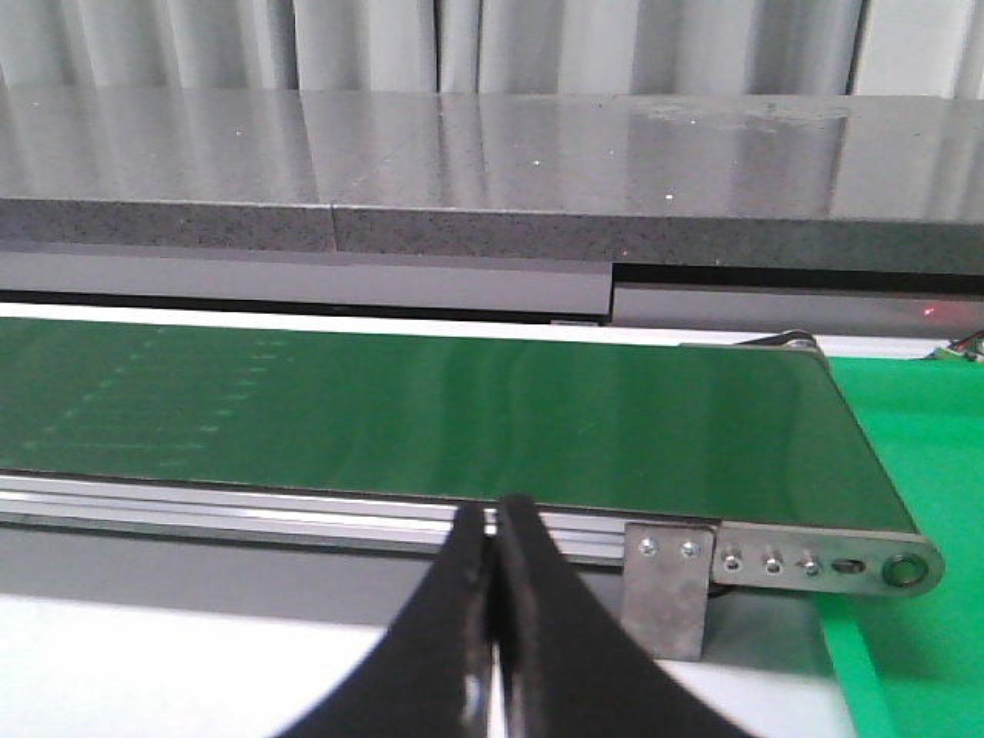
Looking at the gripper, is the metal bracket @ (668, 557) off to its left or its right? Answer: Right
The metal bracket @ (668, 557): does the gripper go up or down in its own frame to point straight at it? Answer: Down
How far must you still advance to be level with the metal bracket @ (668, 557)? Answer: 0.154 m
